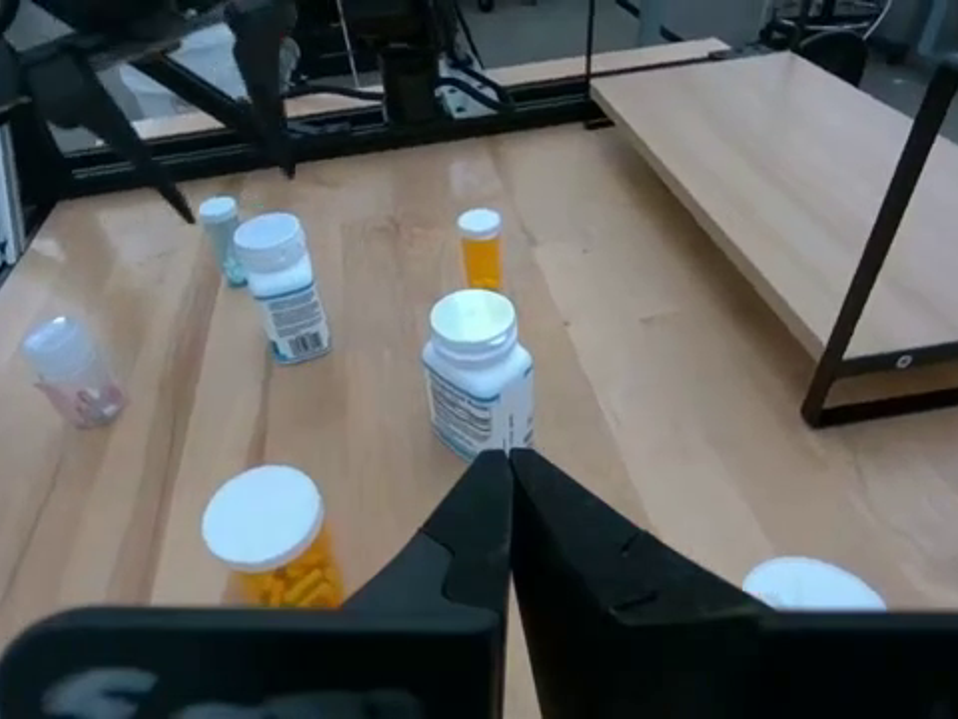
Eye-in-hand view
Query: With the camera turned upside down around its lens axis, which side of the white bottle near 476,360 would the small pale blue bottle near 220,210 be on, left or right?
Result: Right.
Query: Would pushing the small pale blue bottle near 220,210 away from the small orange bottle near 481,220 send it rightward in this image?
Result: No.
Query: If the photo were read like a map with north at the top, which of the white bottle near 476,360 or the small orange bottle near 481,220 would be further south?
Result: The white bottle.
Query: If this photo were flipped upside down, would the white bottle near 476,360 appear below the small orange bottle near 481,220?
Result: No.
